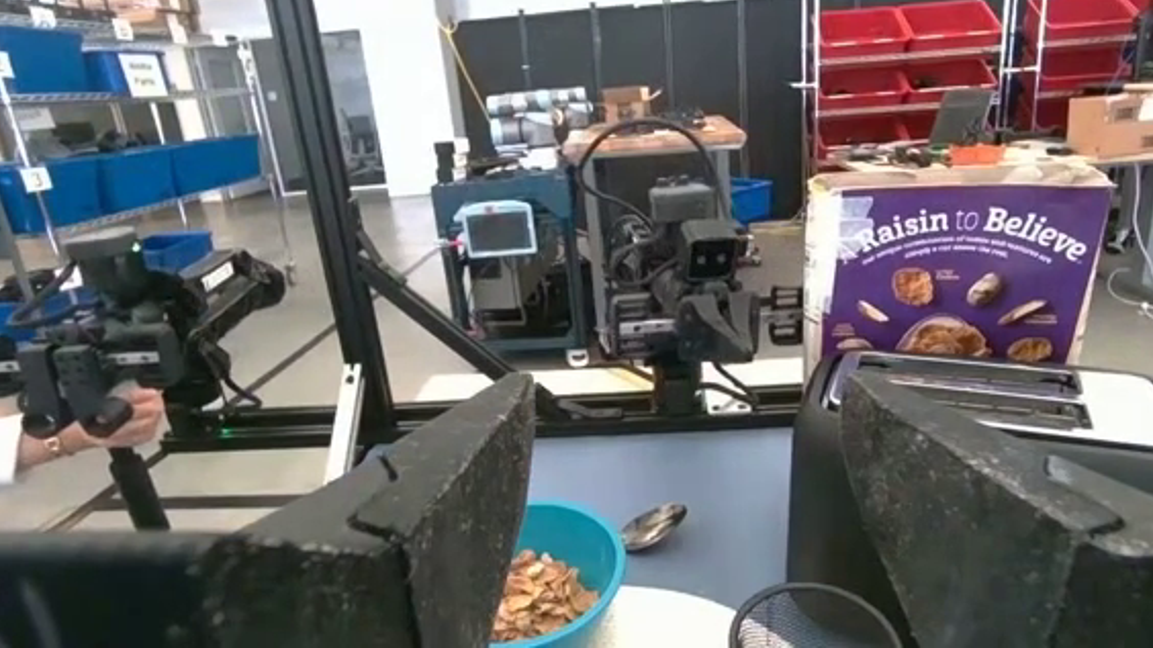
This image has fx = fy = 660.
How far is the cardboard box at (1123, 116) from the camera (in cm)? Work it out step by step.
Actual size ≈ 25.4 cm
Opposite edges: (1123, 95), (1123, 156)
Size in pixels = 156 − 95 = 61 px
Depth = focal length × actual size ÷ size in pixels = 660 × 25.4 ÷ 61 = 274.8 cm
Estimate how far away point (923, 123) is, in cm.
416.3
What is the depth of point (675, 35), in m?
4.590
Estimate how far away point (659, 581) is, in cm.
54.1
